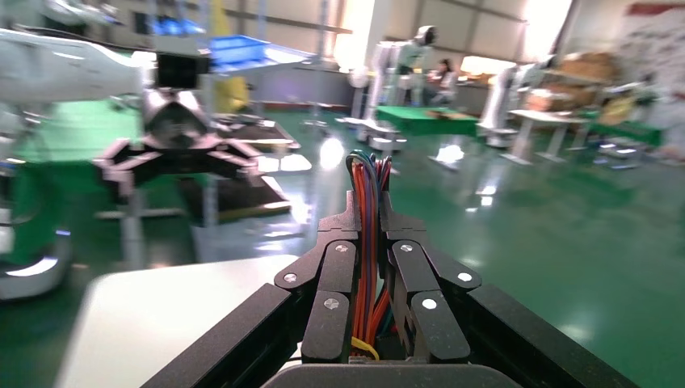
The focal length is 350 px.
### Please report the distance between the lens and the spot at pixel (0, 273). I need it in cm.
approximately 149.8 cm

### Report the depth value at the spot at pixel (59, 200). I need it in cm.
approximately 131.5 cm

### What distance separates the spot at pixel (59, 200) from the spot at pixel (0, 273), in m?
approximately 0.541 m

